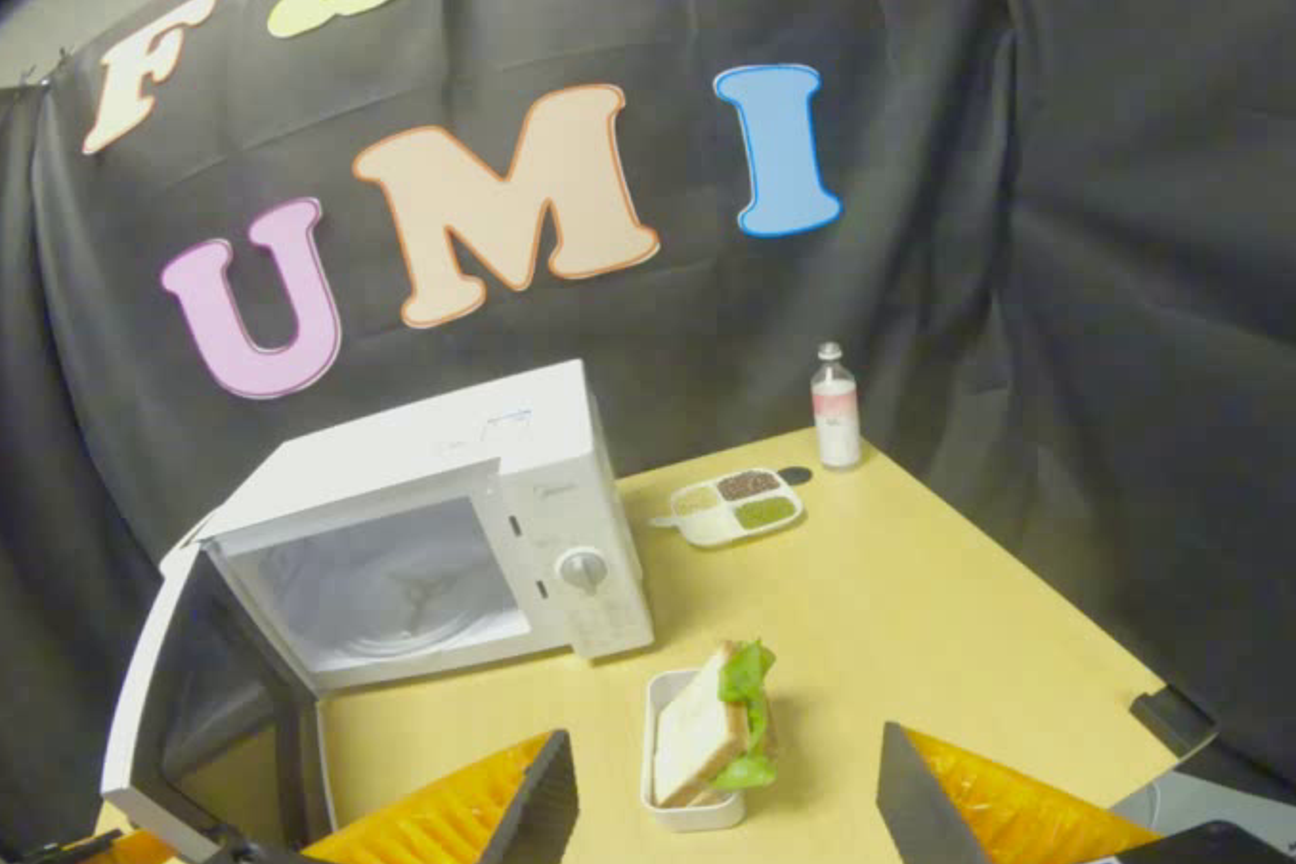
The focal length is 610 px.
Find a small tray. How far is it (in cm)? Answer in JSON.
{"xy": [736, 507], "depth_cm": 78.3}
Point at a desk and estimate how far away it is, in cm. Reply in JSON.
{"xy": [947, 645], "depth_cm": 51.4}
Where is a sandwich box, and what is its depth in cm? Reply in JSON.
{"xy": [704, 750], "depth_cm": 35.2}
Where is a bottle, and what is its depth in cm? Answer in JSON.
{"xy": [836, 408], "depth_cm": 79.2}
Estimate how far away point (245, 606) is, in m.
0.47
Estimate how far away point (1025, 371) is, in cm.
96.7
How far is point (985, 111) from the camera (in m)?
0.75
